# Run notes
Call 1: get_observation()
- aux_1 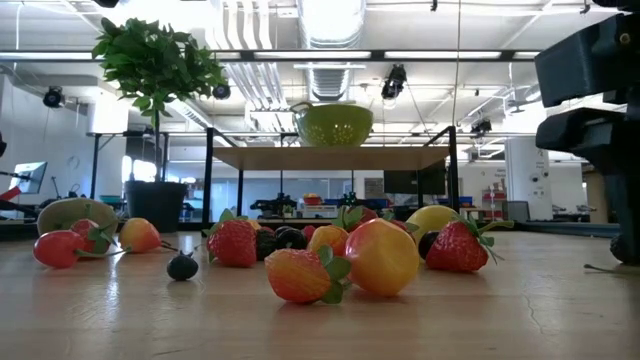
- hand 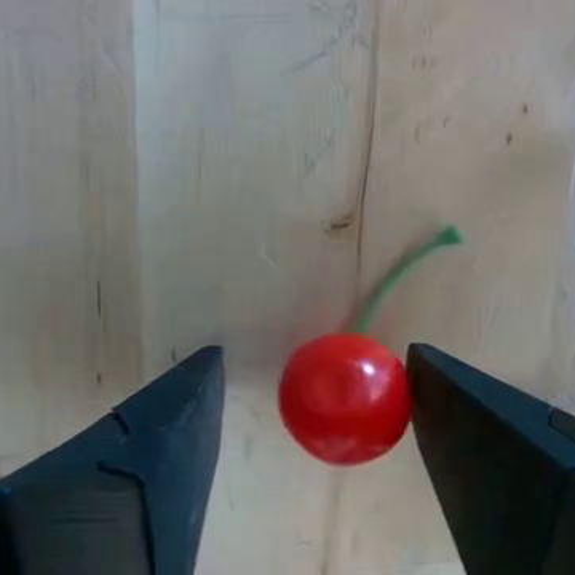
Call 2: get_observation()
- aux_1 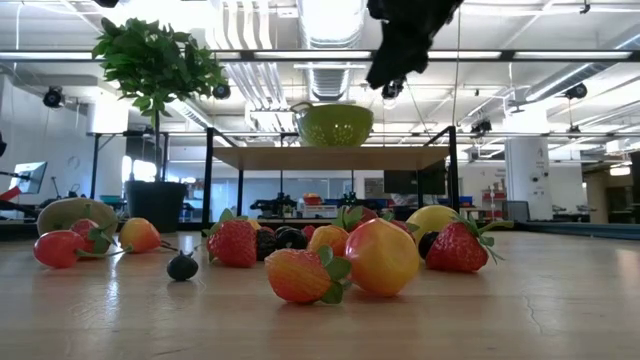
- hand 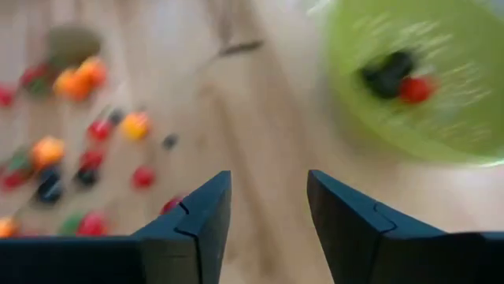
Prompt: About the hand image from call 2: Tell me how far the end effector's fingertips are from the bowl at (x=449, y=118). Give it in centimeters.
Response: 18.0

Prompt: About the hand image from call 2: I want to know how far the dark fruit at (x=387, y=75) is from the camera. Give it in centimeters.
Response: 21.1

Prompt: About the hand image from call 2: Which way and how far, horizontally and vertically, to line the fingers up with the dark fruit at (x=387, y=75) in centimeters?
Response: 10.2 right / 3.3 up

